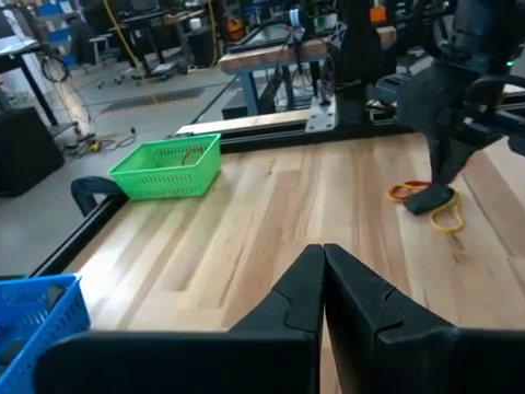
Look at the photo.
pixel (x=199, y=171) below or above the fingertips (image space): above
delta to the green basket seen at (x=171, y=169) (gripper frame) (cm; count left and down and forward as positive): [19, 7, 39]
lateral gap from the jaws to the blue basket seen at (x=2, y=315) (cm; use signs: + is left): 30
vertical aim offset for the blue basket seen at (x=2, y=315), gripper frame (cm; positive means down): 17
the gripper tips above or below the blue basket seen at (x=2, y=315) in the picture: above
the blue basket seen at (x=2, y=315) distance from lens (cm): 35
